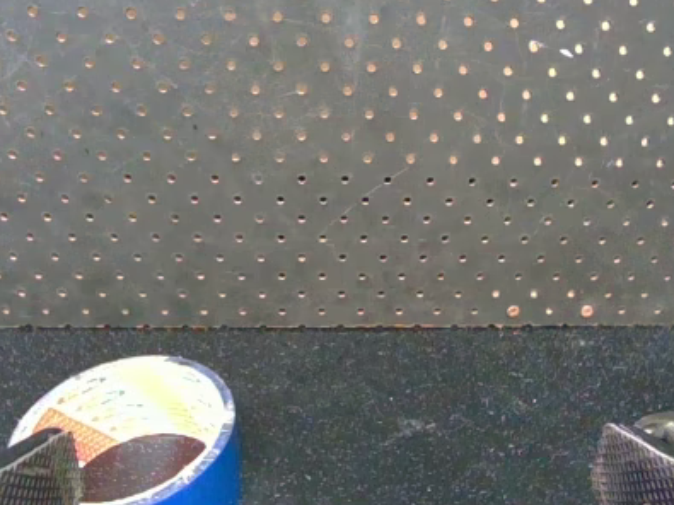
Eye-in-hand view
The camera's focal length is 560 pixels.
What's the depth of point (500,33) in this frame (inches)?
Maybe 12.1 in.
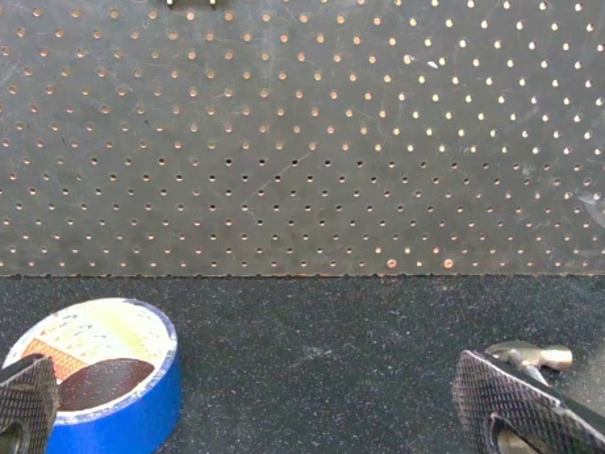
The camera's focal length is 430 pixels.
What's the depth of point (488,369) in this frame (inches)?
Maybe 3.6 in.
